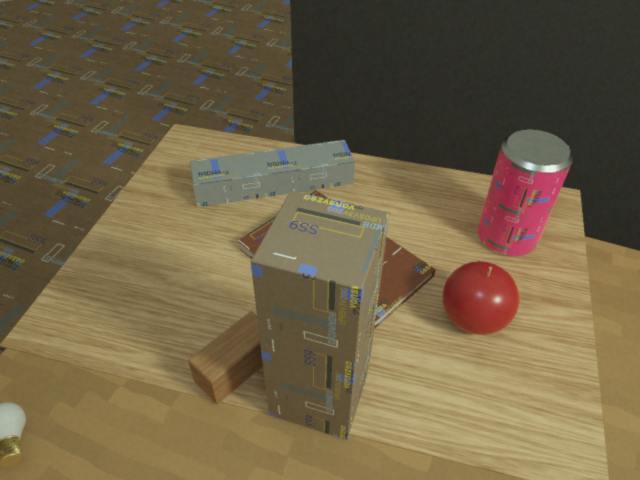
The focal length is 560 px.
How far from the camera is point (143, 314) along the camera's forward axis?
0.540m

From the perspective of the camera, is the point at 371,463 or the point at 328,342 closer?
the point at 328,342

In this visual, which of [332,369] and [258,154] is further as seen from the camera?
[258,154]

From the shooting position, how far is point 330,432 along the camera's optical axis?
45.2 cm

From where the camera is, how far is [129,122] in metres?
1.835

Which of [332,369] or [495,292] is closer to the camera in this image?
[332,369]

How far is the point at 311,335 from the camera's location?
0.364 metres

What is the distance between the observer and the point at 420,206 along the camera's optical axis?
0.653 m

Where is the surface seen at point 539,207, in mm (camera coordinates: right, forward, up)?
(214, 543, 32)

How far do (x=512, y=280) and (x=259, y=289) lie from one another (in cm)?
26.2

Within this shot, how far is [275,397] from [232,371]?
1.81 inches

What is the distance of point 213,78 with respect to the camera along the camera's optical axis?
2.038m

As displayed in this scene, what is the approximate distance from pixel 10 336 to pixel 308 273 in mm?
353

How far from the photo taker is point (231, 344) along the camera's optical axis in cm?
47.2

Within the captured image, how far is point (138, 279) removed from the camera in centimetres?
57.1

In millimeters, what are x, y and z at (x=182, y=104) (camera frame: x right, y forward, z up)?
(-473, 1914, 466)

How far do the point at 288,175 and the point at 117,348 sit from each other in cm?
26.6
